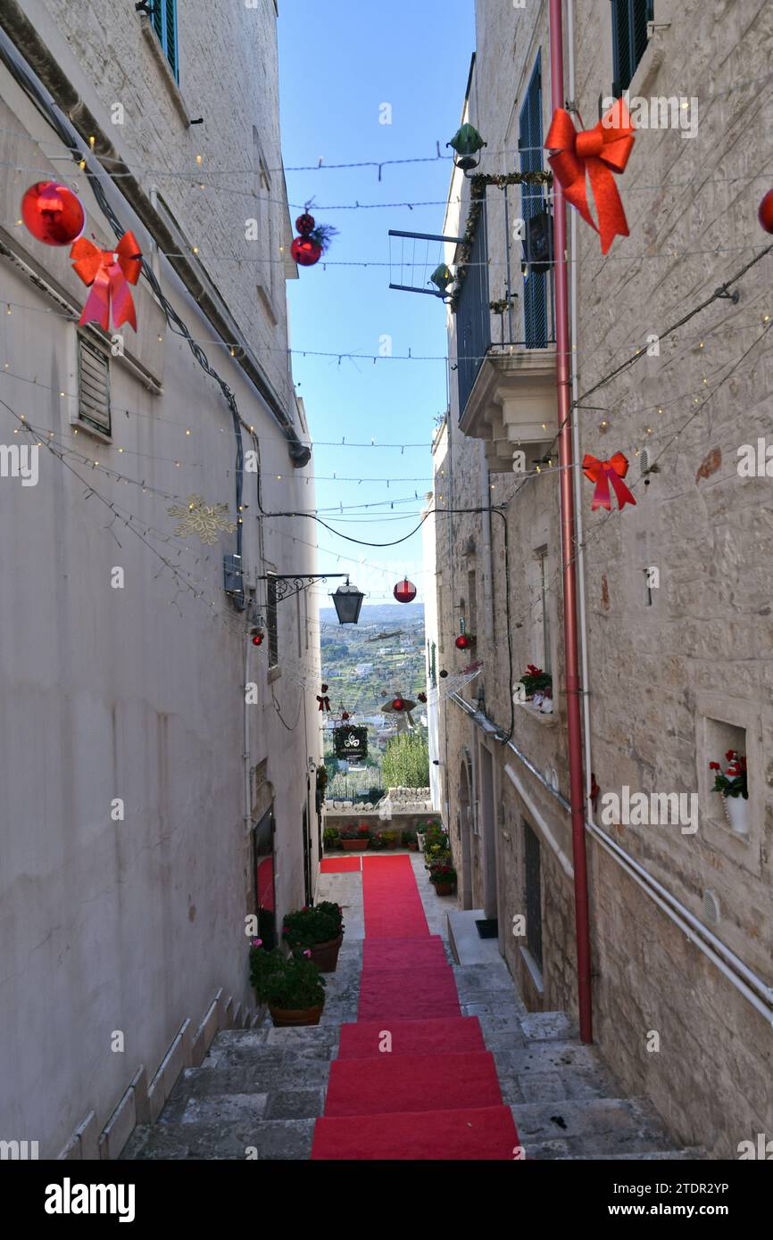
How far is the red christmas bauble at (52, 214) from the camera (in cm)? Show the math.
Edge pixels: (52, 181), (52, 247)
True size ≈ 26.7 cm
Size in pixels = 247 - 181 = 66 px
Focal length ≈ 850 px
Distance from the camera = focal length * true size / size in pixels = 850 * 26.7 / 66 = 343.9 cm
